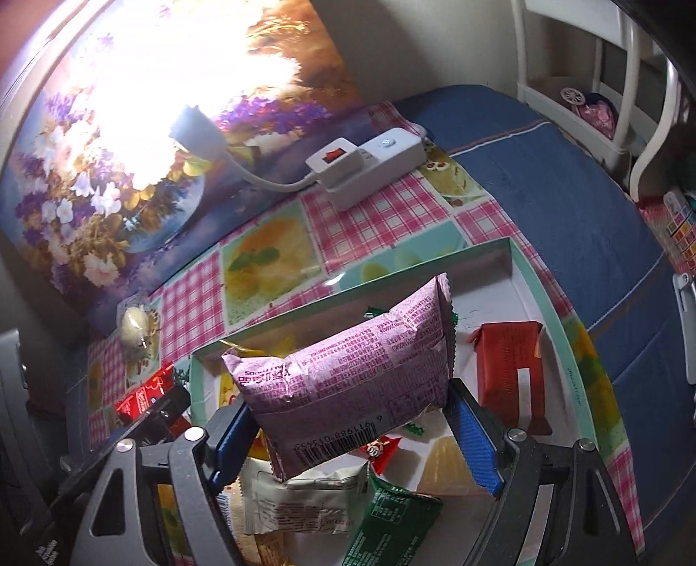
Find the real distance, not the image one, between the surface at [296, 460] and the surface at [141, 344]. around 0.34 meters
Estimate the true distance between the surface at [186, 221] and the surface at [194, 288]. around 0.09 meters
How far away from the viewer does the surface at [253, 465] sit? around 0.14 meters
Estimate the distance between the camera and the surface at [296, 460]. around 0.09 meters
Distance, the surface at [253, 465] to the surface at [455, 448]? around 0.12 meters
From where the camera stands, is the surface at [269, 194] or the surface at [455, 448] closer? the surface at [455, 448]
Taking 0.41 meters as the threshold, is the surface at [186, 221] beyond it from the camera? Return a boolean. false
